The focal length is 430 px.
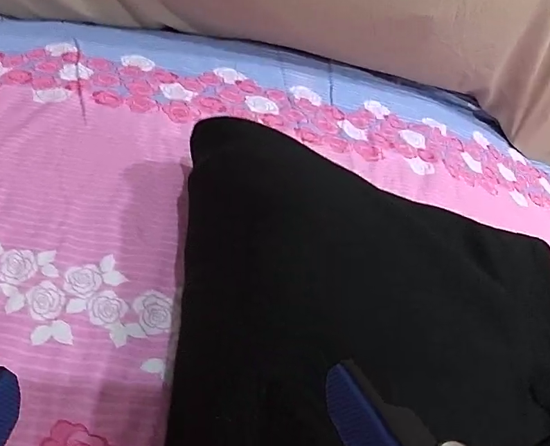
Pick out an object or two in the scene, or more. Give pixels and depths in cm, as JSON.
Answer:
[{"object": "pants", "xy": [368, 310], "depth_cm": 19.5}]

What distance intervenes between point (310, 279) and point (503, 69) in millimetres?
539

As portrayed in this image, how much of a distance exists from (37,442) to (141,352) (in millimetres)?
68

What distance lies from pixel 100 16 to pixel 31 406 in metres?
0.471

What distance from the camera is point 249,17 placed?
1.510ft

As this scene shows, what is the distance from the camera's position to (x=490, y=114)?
2.046ft

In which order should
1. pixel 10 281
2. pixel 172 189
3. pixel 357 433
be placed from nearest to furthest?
pixel 357 433 → pixel 10 281 → pixel 172 189

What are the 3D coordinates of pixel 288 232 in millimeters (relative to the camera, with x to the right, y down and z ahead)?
(7, 5, 210)

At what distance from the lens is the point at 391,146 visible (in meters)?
0.461

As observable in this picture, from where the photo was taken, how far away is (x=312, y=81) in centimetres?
51.1

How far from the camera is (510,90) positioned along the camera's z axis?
56.3cm

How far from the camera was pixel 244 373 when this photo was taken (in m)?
0.164

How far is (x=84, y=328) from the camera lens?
19.0cm

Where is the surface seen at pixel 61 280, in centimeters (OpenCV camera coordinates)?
(-11.2, 3.0, 20.4)

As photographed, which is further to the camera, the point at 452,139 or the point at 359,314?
the point at 452,139

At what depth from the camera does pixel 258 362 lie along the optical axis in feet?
0.550

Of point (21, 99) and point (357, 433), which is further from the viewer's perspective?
point (21, 99)

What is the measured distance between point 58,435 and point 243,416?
0.265 ft
